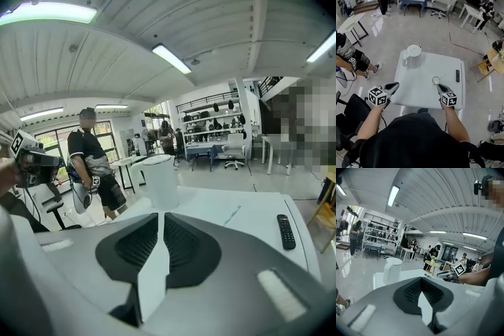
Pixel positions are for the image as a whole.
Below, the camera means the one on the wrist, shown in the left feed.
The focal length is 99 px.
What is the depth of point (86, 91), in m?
1.943
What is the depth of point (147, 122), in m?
5.110
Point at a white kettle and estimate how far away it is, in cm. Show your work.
Location: (161, 176)
Endpoints: (133, 186), (176, 180)
Size in the image = sqrt((176 - 133)^2 + (186 - 180)^2) = 43 px
Physical size: about 19.2 cm
Depth = focal length * physical size / size in the image = 99 * 19.2 / 43 = 44.2 cm
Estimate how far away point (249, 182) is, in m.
1.592
